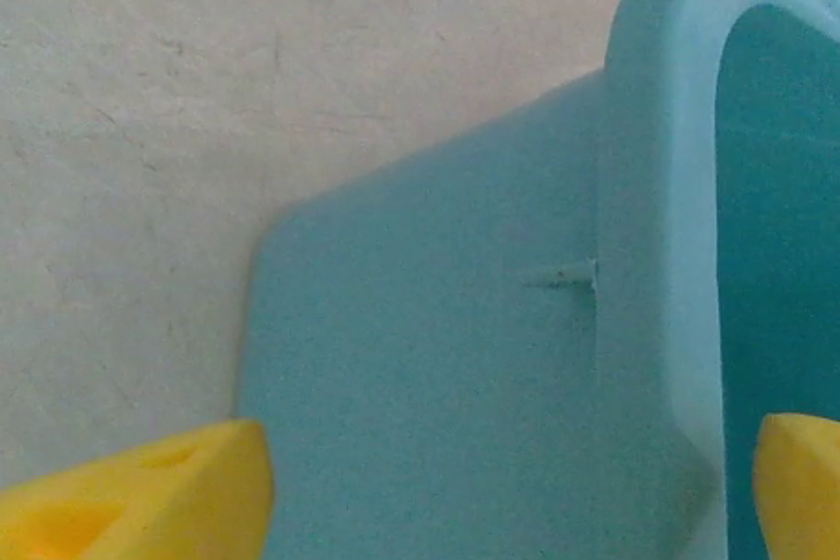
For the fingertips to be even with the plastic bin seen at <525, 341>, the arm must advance 1.4 inches.
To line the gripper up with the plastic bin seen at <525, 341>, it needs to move 0.1 inches right.
